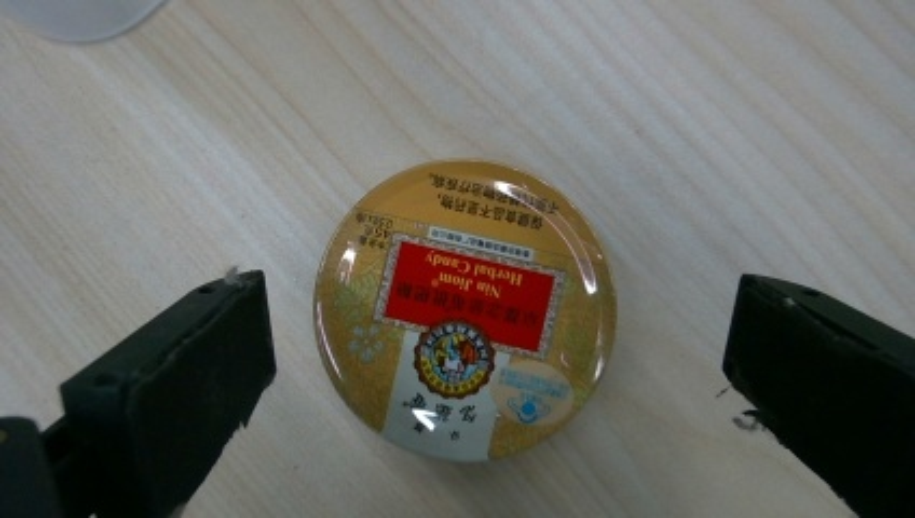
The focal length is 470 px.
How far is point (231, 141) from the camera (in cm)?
13.2
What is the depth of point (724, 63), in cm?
13.0
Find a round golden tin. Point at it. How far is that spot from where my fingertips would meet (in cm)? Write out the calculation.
Where the fingertips would meet: pixel (493, 286), depth: about 11.2 cm
Round golden tin: pixel (465, 298), depth: about 11.1 cm
Forward = object depth - fingertip depth = 11.1 - 11.2 = -0.1 cm
Right of the fingertips: about -0.7 cm
Down from the fingertips: about 0.3 cm
Straight-line distance = sqrt(forward^2 + right^2 + down^2) = sqrt((-0.1)^2 + (-0.7)^2 + 0.3^2) = 0.8 cm
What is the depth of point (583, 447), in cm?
12.7
